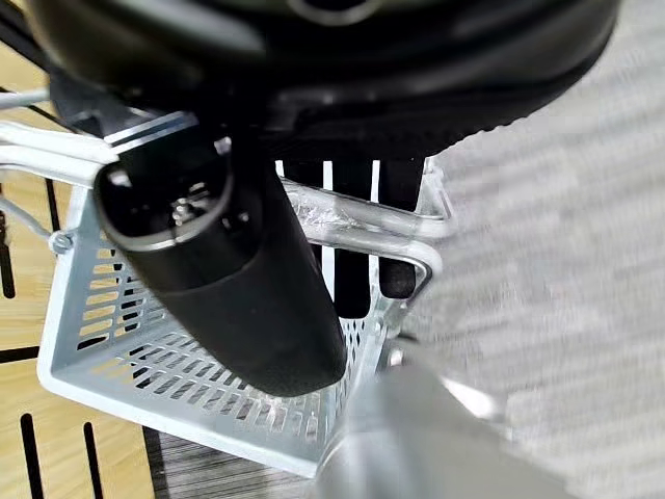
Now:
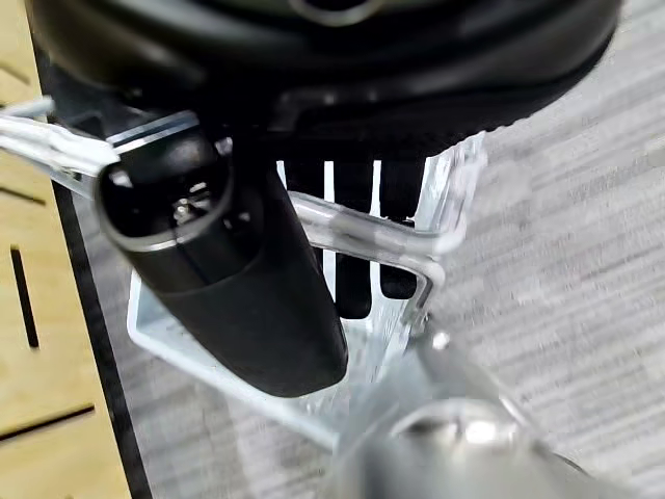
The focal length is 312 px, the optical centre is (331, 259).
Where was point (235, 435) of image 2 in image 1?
hidden
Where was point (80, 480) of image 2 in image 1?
[90, 414]
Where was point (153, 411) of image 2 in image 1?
hidden
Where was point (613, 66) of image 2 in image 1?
out of view
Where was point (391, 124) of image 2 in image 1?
on the gripper
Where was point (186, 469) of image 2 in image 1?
hidden
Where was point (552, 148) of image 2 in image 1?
[598, 147]
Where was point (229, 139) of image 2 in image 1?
on the gripper
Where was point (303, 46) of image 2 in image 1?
on the gripper
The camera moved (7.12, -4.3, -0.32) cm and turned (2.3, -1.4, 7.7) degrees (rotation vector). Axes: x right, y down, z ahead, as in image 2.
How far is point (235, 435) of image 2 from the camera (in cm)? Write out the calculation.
Same point in image 1: hidden, so can't triangulate
Depth by eye: about 63.3 cm
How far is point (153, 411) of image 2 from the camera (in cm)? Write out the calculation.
Same point in image 1: hidden, so can't triangulate
Depth by eye: about 67.7 cm
